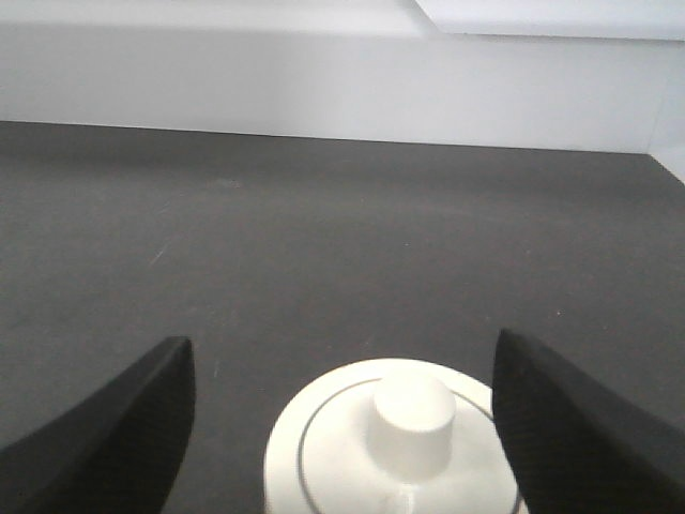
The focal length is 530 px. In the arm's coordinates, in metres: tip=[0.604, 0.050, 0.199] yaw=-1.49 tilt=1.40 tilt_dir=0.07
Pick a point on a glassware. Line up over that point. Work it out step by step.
Glassware: at (396, 451)
Where the gripper would land: (335, 487)
Error right in the picture ≈ 0.015 m
Error up in the picture ≈ 0.003 m
Picture right, in the arm's axes = (cos(yaw), sin(yaw)) = (cos(-1.49), sin(-1.49)) = (0.081, -0.997)
Picture up, in the arm's axes = (-sin(yaw), cos(yaw)) = (0.997, 0.081)
Move = error right * picture right + error up * picture up = 0.015 * (0.081, -0.997) + 0.003 * (0.997, 0.081) = (0.004, -0.015) m
Goal = tip + move = (0.604, 0.050) + (0.004, -0.015) = (0.608, 0.035) m
Distance to move = sqrt(0.004^2 + (-0.015)^2) = 0.016 m
Lined up before moving (within 0.02 m)? 0.016 < 0.02, so yes
